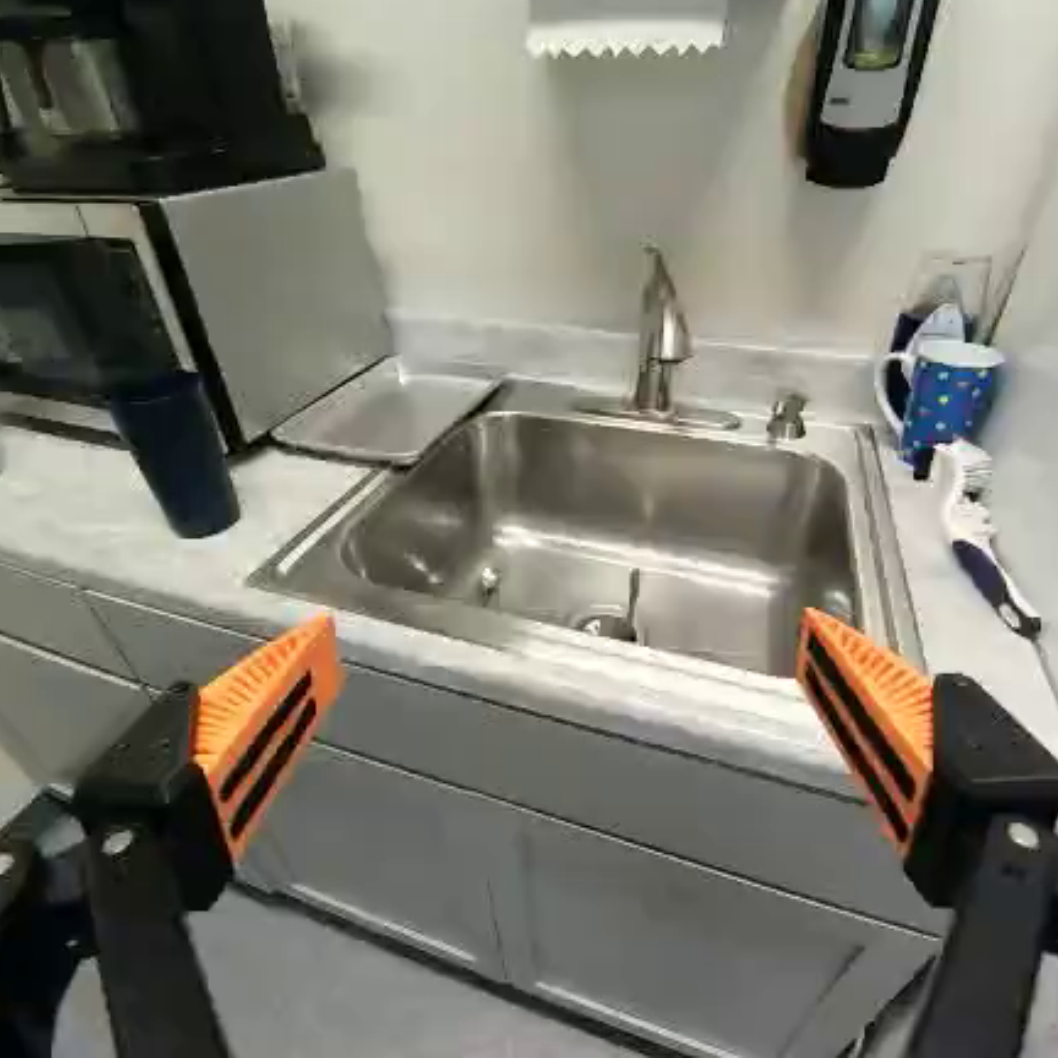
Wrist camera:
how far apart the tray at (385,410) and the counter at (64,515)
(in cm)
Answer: 41.7 cm
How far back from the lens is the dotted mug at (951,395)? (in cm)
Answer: 67.2 cm
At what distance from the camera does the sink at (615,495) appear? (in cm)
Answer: 90.1 cm
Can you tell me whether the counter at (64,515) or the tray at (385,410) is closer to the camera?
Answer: The counter
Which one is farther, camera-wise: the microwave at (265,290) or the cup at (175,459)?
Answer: The microwave
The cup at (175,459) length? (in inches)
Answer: 7.1 in
